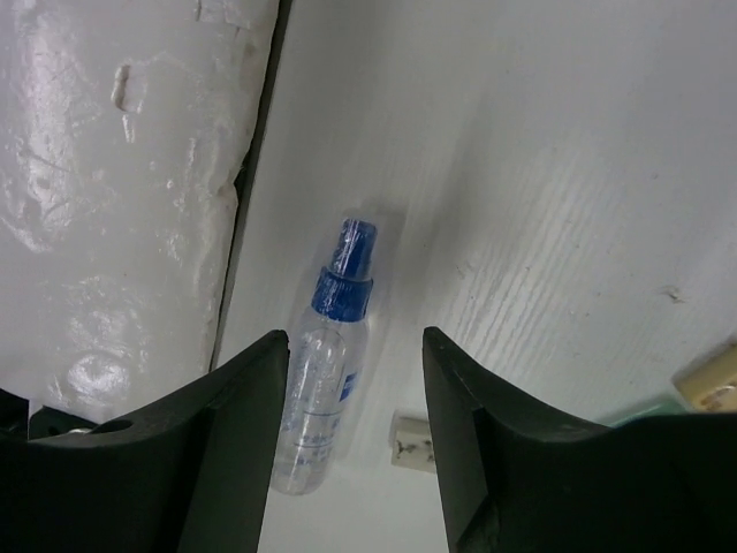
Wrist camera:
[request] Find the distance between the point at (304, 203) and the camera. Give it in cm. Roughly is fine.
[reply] 19
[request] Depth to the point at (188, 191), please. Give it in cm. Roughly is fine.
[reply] 20
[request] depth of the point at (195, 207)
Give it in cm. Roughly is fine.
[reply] 20
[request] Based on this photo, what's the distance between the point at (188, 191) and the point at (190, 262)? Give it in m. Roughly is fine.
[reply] 0.03
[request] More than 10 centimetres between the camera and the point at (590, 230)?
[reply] yes
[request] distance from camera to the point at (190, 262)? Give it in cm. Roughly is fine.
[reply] 21
